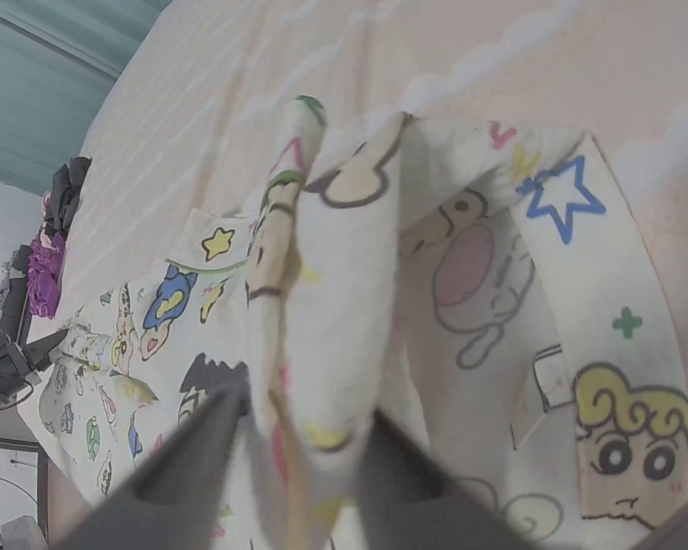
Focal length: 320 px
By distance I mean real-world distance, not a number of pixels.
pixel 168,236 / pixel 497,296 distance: 10 in
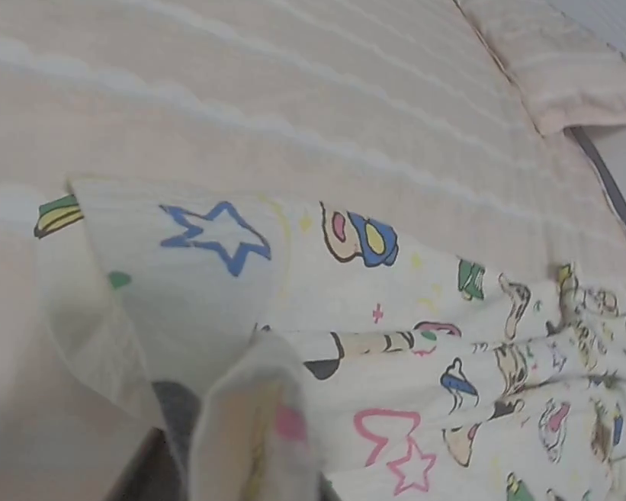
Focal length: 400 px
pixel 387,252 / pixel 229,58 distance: 6 in
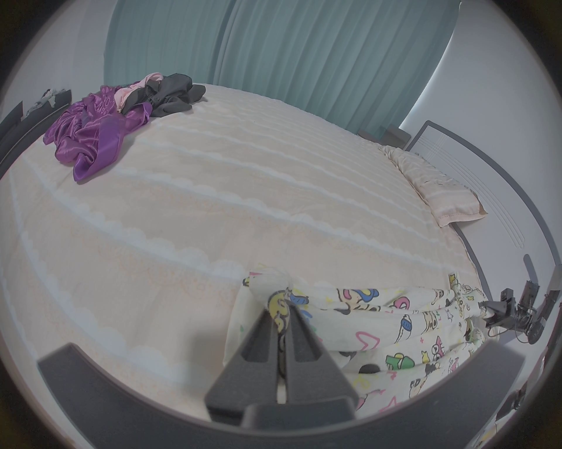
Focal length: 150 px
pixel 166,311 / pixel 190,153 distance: 8 in
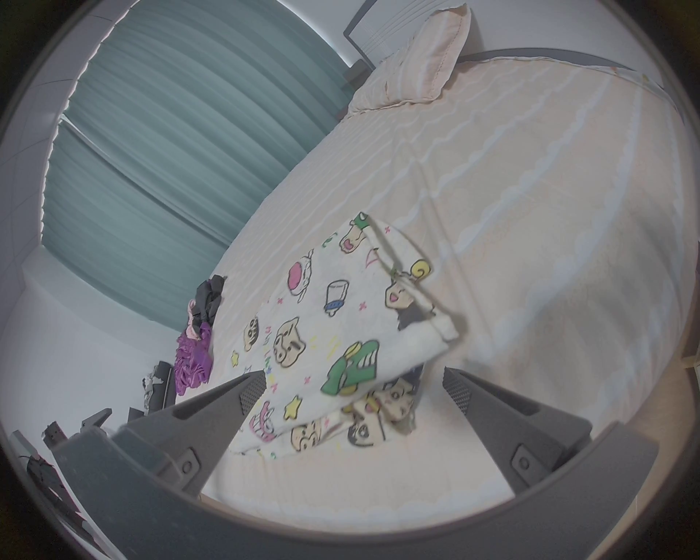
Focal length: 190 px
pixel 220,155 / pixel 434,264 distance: 66 in
